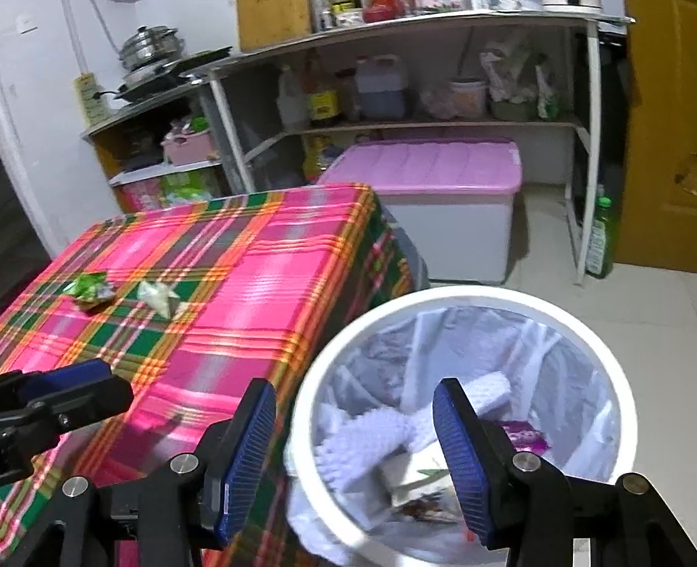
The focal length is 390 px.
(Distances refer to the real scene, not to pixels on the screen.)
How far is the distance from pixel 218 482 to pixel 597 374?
0.923ft

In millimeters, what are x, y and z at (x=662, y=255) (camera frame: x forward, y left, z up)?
(871, -940, 91)

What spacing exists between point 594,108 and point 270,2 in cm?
112.2

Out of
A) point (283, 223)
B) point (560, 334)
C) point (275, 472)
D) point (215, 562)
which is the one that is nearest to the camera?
point (215, 562)

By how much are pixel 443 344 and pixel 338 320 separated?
0.100 metres

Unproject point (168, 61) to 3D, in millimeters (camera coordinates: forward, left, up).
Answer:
(1333, 780, 966)

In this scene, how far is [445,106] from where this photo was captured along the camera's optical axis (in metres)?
1.061

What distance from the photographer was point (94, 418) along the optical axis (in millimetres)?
138

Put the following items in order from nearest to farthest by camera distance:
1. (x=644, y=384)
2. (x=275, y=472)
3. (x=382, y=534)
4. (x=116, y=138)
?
(x=382, y=534)
(x=275, y=472)
(x=644, y=384)
(x=116, y=138)

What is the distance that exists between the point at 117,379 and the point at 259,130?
1.226 metres

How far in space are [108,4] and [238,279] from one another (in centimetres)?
177.1

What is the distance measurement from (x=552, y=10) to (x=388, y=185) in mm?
587

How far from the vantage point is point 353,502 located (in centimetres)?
22.0

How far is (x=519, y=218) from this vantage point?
1272 mm

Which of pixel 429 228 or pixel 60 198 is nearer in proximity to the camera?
pixel 429 228

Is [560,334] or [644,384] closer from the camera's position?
[560,334]

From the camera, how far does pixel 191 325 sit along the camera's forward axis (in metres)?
0.328

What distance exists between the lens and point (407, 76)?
1.154m

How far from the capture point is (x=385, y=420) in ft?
0.986

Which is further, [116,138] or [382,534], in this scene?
[116,138]

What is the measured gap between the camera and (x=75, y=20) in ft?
3.306

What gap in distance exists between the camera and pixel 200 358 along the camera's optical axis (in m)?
0.292

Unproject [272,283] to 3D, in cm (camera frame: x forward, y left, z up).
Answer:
(35.3, 7.0, 0.0)
